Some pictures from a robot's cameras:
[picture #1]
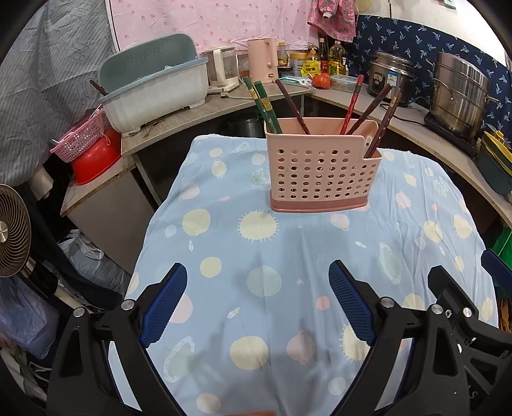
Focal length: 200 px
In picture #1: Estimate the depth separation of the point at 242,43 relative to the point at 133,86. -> The point at 242,43 sits 327 mm further back.
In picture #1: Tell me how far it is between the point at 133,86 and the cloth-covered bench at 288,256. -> About 645 mm apart.
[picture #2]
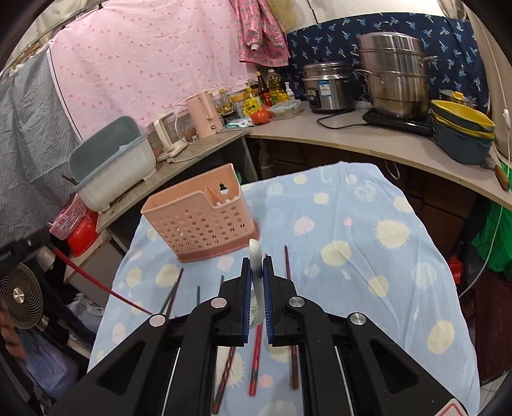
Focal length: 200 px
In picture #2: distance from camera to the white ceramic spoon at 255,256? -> I'd estimate 110 mm.
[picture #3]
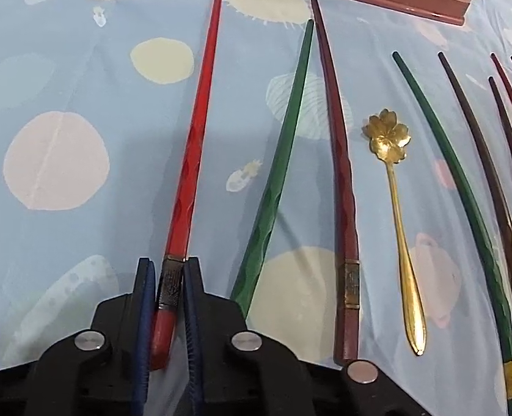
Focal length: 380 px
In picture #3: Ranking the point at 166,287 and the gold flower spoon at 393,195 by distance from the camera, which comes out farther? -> Probably the gold flower spoon at 393,195.
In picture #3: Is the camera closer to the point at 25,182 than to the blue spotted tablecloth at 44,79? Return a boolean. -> true
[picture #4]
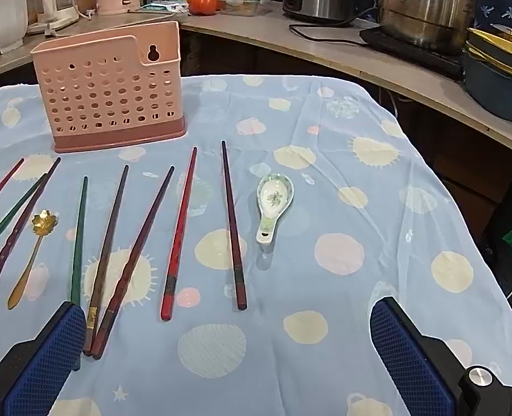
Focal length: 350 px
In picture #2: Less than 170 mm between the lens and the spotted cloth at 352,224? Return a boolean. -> false
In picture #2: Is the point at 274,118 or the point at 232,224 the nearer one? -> The closer one is the point at 232,224.
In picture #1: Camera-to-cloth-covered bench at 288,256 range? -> Close to 286 mm.
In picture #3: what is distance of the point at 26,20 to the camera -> That's 176 mm.
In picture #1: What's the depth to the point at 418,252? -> It's 248 mm away.
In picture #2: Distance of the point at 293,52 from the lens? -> Looks like 959 mm.
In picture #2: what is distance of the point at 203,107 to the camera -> The point at 203,107 sits about 892 mm away.
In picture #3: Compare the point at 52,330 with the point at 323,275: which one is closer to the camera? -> The point at 52,330, by the look of it.
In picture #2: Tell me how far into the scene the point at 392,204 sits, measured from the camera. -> 328 mm from the camera.
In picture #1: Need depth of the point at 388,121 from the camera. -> Roughly 252 mm from the viewpoint.
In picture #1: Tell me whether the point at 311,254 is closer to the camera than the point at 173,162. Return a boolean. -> true
